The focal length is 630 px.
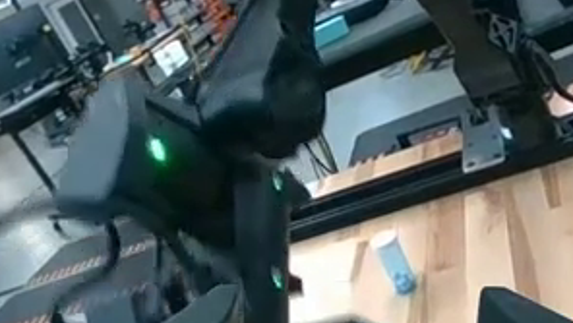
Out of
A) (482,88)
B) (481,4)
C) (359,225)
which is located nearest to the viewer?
(481,4)

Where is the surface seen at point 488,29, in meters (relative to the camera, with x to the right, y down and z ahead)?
(0.201, -0.130, 0.625)

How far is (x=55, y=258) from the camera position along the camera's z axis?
158.67 inches

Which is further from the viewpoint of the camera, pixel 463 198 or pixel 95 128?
pixel 463 198

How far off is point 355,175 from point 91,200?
2.139ft

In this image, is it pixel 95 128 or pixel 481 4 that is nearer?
pixel 95 128

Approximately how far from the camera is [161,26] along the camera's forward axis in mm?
5117

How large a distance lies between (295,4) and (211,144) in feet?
0.368

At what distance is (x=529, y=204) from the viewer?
0.645 m

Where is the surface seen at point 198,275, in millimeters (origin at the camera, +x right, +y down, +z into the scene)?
(-41, 54, 293)

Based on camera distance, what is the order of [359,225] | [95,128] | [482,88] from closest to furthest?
[95,128] < [482,88] < [359,225]

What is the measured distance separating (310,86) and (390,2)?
83.0 centimetres

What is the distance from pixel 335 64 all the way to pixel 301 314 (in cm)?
49.9

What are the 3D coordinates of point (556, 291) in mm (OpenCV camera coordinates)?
(227, 109, 511)

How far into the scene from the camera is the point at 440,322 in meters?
0.548

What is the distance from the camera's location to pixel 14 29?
424.6 cm

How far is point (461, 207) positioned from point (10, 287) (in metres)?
3.828

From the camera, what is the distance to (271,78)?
34.9 centimetres

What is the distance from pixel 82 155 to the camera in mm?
305

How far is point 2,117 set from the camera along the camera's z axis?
4.188 meters

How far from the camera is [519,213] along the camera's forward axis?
25.11 inches

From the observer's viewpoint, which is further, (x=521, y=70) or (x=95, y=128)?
(x=521, y=70)
